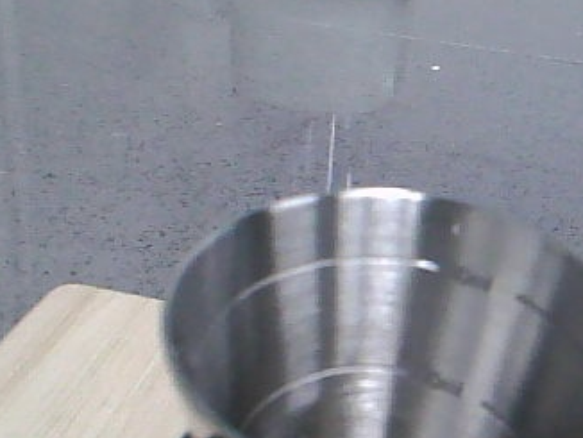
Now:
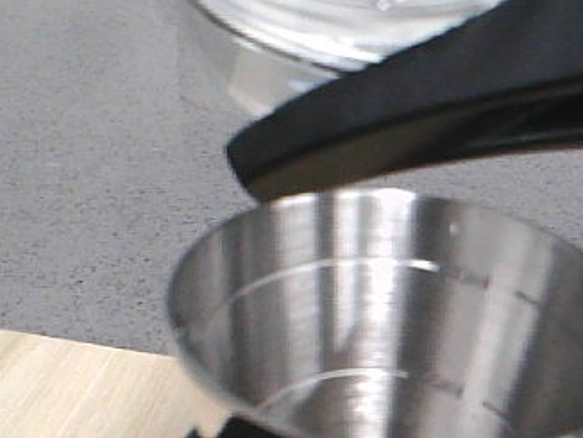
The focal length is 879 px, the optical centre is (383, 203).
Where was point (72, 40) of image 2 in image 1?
[133, 21]
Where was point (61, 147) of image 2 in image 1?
[125, 119]
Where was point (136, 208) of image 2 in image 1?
[202, 179]
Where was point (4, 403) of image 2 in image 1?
[79, 354]
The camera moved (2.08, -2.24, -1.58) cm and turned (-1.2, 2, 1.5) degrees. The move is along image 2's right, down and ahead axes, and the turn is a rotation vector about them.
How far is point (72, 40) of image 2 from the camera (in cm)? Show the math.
Same point in image 1: (133, 21)
Lens distortion: small
Corrected for the turn = (133, 21) rotated by (1.2, -2, -1.5) degrees = (93, 7)
Disparity in y = 7 - 40 = -33 px
Pixels from centre = 7 - 203 = -196 px
Depth = (focal length * move down - pixels from centre * move ahead) / disparity = (879 * (-2.24) - (-196) * (-1.58)) / (-33) = (-1968.96 - 309.68) / (-33) = -2278.64 / (-33) = 69.0 cm
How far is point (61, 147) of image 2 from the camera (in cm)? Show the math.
Same point in image 1: (125, 119)
Lens distortion: small
Corrected for the turn = (125, 119) rotated by (1.2, -2, -1.5) degrees = (88, 107)
Disparity in y = 107 - 147 = -40 px
Pixels from centre = 107 - 203 = -96 px
Depth = (focal length * move down - pixels from centre * move ahead) / disparity = (879 * (-2.24) - (-96) * (-1.58)) / (-40) = (-1968.96 - 151.68) / (-40) = -2120.64 / (-40) = 53.0 cm
